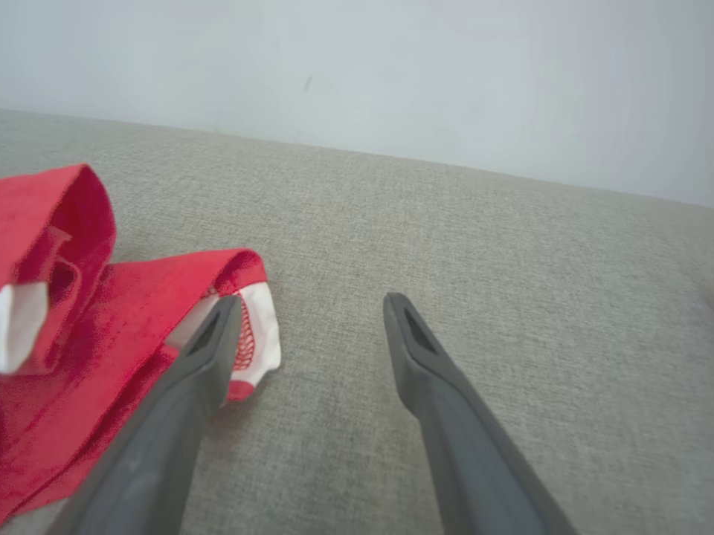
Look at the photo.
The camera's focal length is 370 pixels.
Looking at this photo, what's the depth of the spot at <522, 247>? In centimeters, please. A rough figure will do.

19

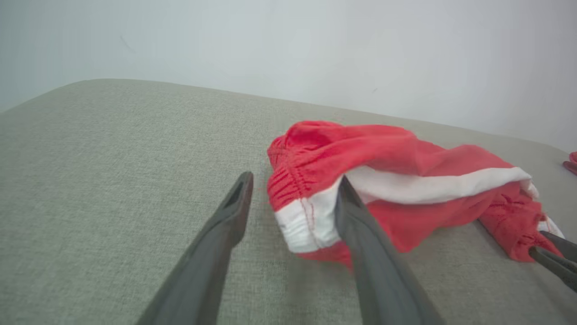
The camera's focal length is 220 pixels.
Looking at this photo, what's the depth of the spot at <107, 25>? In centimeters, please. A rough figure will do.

44

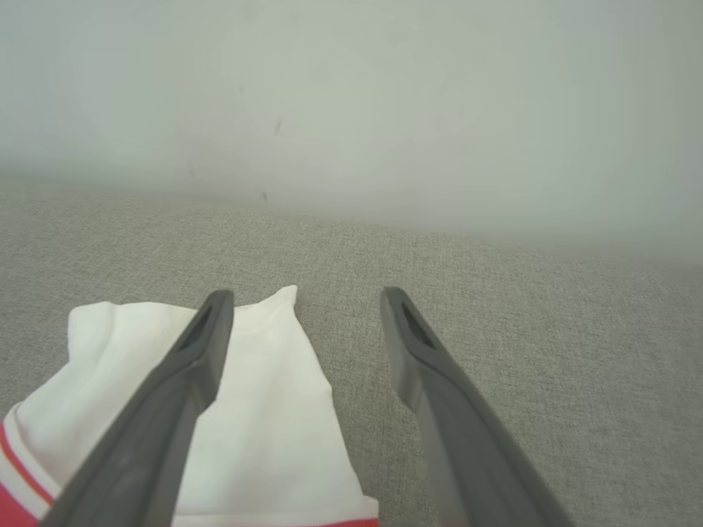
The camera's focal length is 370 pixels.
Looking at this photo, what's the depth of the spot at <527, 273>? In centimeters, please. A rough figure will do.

23

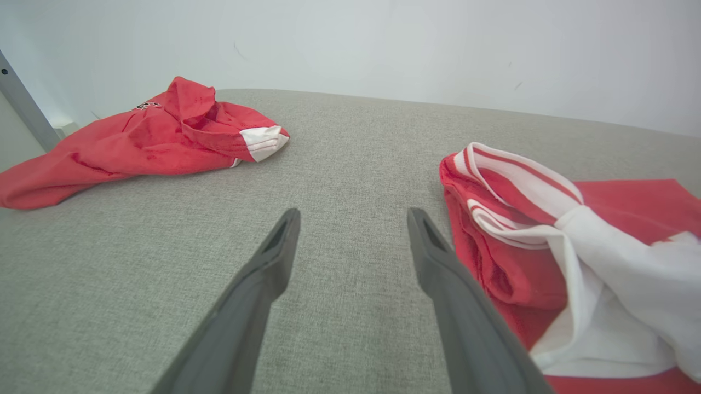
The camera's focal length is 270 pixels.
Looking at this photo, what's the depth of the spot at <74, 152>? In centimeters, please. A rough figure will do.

22

